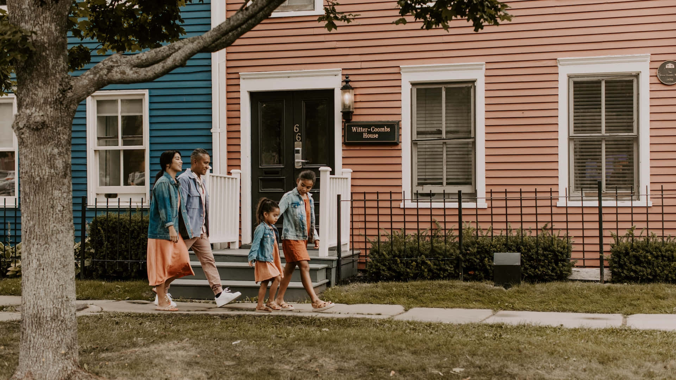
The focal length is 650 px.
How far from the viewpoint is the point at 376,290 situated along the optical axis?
795cm

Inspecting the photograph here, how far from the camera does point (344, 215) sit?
9.32 metres

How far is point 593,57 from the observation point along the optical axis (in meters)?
9.28

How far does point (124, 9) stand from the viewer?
702cm

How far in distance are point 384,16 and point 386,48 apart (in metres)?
0.47

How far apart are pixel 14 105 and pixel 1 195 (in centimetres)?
156

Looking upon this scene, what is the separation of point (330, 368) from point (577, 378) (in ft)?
5.60

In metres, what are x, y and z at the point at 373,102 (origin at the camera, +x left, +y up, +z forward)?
(-0.53, 1.33, 9.88)

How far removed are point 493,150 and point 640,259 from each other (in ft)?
8.30

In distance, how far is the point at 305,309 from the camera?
718 cm

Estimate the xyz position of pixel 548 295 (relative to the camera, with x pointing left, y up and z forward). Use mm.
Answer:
(-2420, -1219, 7516)

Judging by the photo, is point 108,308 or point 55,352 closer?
point 55,352

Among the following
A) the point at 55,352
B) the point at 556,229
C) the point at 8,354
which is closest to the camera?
the point at 55,352

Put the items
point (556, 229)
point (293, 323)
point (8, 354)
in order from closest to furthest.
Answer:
point (8, 354) → point (293, 323) → point (556, 229)

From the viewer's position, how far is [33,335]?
4379mm

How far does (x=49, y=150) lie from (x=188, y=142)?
601 centimetres

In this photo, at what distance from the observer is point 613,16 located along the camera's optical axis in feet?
30.3

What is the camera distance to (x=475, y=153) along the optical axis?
9680mm

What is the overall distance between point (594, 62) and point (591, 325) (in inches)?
181

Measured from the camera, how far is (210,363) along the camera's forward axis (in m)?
4.89

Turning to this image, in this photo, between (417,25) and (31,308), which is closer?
(31,308)

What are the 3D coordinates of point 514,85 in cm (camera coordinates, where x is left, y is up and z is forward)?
(-258, 153, 953)
